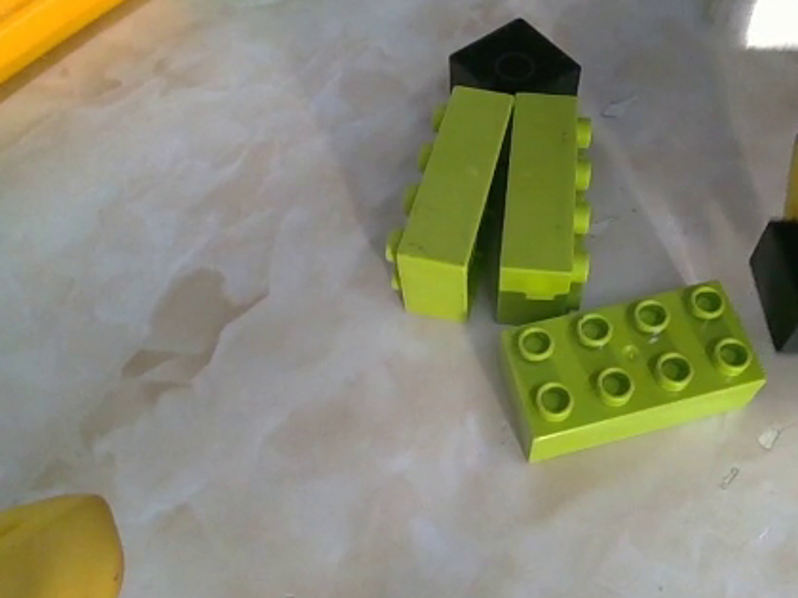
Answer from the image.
An arrow in the image starts at the black brick @ (513, 59) and ends at the flat lime brick @ (637, 365). Ignoring vertical movement, which way does it point, left or right?
Right
Exchanging the black brick @ (513, 59) with the flat lime brick @ (637, 365), does the flat lime brick @ (637, 365) travel toward the image's left or right side?
Left
A scan reads the image's pixels row by row starting from the top. Which does it reach first, the flat lime brick @ (637, 365) or the black brick @ (513, 59)?
The black brick
